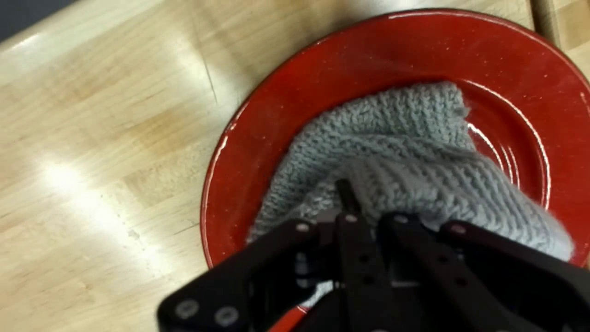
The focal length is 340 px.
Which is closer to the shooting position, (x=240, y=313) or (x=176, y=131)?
(x=240, y=313)

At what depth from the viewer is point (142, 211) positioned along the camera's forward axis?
9.08 inches

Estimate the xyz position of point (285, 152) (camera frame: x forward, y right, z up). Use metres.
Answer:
(0.205, -0.006, 0.008)

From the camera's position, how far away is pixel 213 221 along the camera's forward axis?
8.26 inches

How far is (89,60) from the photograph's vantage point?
0.639ft

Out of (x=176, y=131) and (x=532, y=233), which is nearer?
(x=532, y=233)

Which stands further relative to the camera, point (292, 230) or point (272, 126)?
point (272, 126)

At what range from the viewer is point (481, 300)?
0.078 m

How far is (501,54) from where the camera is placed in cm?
18.1

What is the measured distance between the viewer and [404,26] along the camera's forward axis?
17.4cm

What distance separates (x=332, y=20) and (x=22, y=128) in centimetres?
19.8

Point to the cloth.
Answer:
[405,157]

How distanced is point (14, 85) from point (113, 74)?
0.192 feet

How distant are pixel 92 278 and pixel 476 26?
0.297 meters

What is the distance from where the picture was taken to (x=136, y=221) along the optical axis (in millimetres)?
233

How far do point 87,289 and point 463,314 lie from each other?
0.881 feet

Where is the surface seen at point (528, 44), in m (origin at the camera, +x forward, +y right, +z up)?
(0.176, 0.121, 0.063)

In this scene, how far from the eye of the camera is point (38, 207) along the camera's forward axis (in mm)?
227
